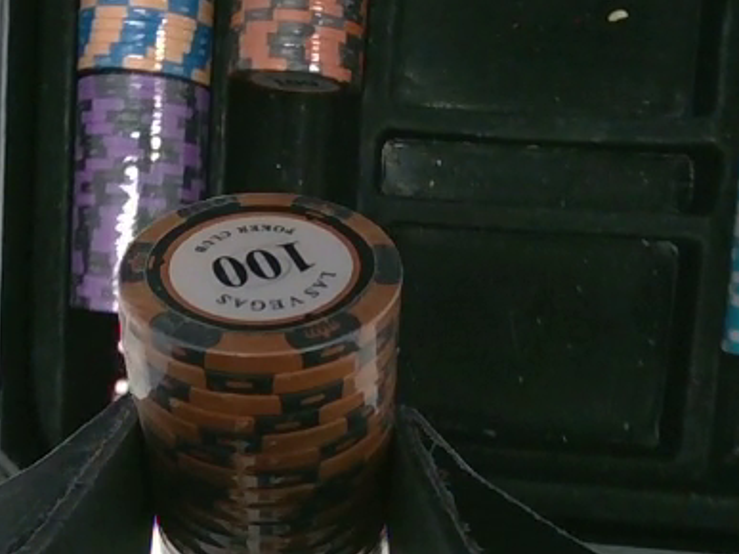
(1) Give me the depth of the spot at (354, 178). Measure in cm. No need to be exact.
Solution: 25 centimetres
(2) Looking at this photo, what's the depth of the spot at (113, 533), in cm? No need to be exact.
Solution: 11 centimetres
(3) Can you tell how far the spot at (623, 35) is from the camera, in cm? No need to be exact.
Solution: 27 centimetres
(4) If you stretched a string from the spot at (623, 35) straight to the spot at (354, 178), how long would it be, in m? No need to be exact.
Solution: 0.09 metres
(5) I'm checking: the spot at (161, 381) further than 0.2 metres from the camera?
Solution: No
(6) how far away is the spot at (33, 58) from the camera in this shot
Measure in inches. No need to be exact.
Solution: 9 inches
